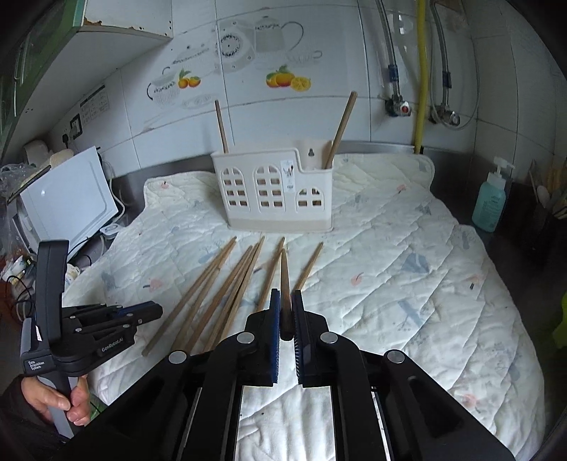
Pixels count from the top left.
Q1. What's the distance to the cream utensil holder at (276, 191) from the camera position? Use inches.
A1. Close to 13.1 inches.

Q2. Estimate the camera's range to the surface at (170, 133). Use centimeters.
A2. About 48.4 centimeters.

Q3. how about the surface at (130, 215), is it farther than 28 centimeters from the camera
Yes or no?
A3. Yes

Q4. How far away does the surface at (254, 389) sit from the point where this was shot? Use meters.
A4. Approximately 0.167 meters.

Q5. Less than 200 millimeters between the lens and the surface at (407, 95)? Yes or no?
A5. No

